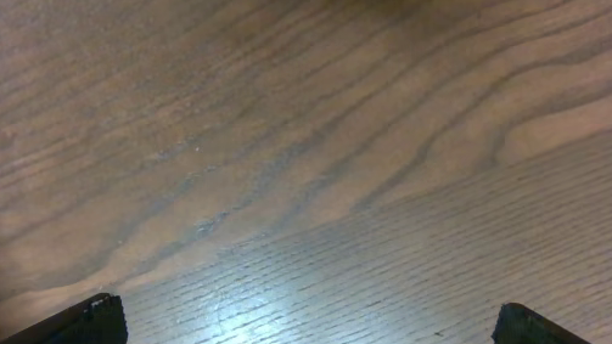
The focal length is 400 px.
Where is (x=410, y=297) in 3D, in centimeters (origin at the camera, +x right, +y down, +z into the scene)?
(5.8, 7.0, 21.6)

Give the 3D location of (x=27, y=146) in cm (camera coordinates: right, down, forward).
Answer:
(-15.4, -1.4, 21.8)

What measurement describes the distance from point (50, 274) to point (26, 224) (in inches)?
1.25

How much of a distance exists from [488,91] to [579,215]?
0.08m

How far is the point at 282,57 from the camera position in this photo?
205 mm

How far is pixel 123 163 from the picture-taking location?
0.22m

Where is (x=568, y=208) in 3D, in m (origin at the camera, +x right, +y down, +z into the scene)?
(0.139, 0.019, 0.206)

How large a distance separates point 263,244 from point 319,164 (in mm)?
54

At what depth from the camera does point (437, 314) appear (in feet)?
0.71

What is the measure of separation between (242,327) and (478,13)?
209 millimetres

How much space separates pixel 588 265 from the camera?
20.9cm

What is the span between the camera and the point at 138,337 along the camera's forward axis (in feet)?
0.75

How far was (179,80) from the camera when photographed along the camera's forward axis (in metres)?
0.21

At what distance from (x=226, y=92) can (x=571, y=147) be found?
0.18 meters

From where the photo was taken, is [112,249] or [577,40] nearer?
[577,40]

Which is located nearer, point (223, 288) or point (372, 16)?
point (372, 16)

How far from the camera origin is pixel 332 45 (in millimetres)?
203

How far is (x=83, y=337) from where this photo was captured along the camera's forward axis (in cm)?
8.1

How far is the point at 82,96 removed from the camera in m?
0.21

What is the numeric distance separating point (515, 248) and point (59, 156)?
0.834 ft
